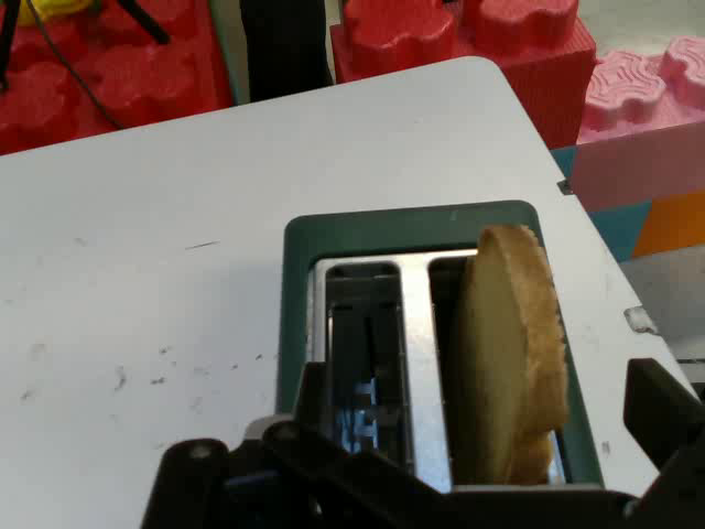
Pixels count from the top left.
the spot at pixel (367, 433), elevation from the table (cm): 7.4
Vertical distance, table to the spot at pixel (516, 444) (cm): 18.3
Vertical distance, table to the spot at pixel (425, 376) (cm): 16.2
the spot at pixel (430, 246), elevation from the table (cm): 16.1
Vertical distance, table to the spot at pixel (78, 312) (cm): 0.0
